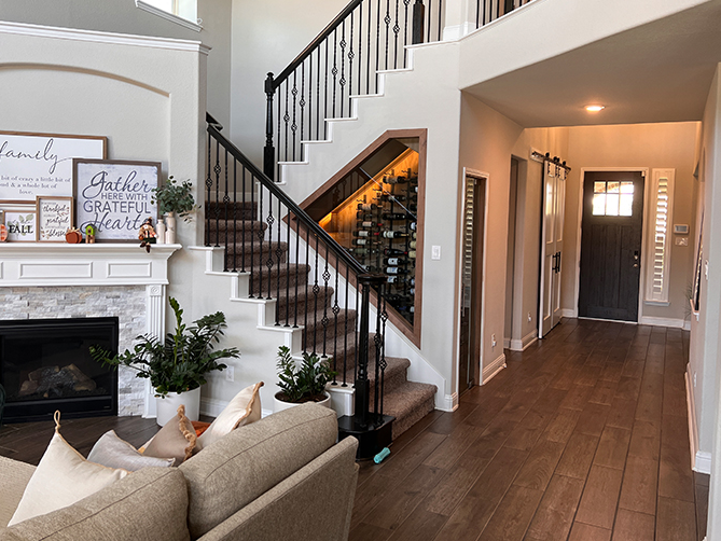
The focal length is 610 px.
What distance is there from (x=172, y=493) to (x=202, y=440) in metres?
0.65

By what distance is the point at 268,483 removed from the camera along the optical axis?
189 centimetres

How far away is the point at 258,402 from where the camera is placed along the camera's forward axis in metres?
2.36

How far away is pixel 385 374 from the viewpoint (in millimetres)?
4695

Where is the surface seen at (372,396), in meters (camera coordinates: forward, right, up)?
(4.53, 0.09, -0.93)

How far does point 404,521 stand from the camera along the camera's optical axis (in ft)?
10.3

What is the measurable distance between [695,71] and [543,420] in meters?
2.68

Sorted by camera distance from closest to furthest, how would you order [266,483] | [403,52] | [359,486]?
1. [266,483]
2. [359,486]
3. [403,52]

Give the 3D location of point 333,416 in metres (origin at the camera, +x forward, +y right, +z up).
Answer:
(2.35, -0.10, -0.56)

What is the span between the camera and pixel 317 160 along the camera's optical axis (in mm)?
5617

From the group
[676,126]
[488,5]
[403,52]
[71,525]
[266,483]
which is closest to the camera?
[71,525]

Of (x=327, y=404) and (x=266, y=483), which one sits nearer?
(x=266, y=483)

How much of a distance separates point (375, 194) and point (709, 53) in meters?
2.72

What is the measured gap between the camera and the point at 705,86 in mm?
4303

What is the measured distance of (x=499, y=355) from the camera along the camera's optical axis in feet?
20.7

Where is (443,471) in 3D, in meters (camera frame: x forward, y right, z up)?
(3.76, 0.51, -1.24)

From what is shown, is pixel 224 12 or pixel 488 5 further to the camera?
pixel 224 12

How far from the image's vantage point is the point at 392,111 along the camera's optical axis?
17.0ft

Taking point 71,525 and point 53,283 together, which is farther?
point 53,283

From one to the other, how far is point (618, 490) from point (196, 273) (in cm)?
323

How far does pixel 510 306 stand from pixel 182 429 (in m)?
5.60

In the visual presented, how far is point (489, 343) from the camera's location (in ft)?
19.5

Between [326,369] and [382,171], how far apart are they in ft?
6.58
